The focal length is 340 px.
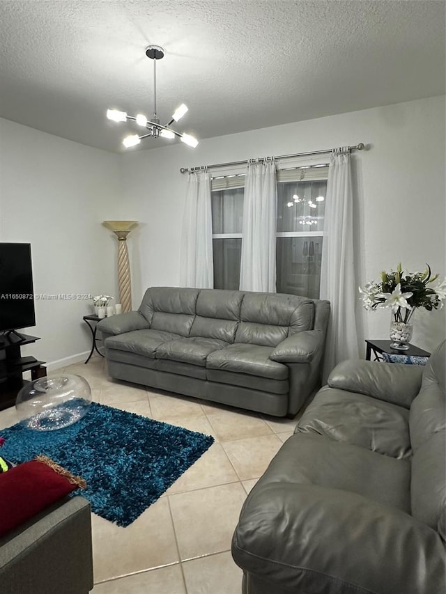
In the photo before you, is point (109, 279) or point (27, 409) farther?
point (109, 279)

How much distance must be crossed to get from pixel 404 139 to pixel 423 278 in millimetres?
1346

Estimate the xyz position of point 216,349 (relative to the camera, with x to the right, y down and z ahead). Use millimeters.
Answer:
(-63, 495, 3207)

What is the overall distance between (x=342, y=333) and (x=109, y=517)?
2539 millimetres

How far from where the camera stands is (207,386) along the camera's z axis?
3.07 meters

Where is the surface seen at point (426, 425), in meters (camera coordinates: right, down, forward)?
(0.90, 0.57, 1.50)

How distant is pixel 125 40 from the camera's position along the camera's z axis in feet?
6.88

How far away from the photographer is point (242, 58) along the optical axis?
2.30m

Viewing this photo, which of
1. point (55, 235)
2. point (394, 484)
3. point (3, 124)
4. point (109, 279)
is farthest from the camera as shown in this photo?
point (109, 279)

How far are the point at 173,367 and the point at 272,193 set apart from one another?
2085 millimetres

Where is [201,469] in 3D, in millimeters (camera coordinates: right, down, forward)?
(-138, 1118, 2199)

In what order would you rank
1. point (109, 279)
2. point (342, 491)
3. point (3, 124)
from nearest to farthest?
point (342, 491), point (3, 124), point (109, 279)

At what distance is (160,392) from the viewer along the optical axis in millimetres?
3424

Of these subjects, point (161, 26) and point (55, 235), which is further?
point (55, 235)

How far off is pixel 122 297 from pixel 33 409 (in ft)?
6.73

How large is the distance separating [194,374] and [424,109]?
123 inches

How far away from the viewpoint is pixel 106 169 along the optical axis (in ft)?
15.0

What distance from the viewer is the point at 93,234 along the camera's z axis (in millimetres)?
4445

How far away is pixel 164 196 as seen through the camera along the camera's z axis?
14.6ft

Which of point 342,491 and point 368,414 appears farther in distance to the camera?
point 368,414

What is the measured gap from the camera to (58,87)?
268 cm

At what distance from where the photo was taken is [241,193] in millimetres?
3982

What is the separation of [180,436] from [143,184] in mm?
3383
